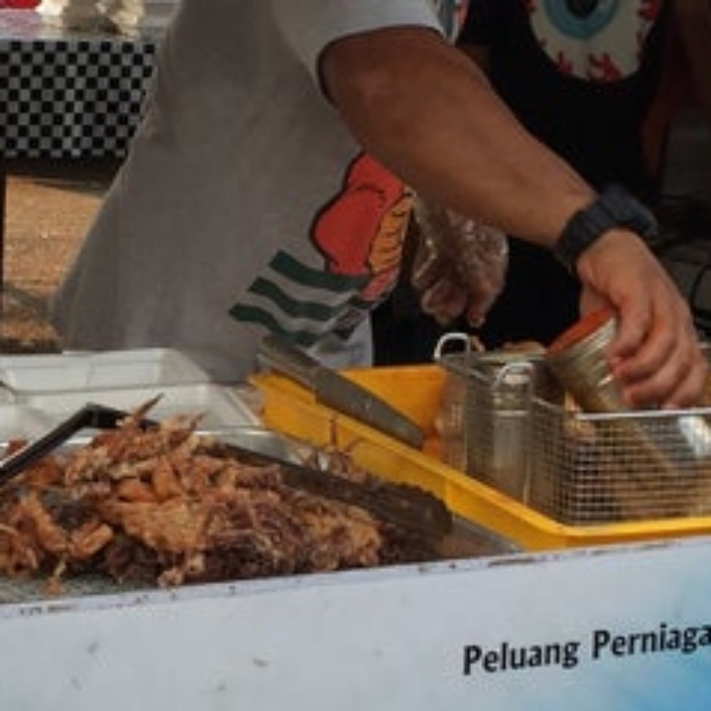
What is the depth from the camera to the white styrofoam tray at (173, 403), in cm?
223.6
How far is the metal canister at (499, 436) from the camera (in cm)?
181.2
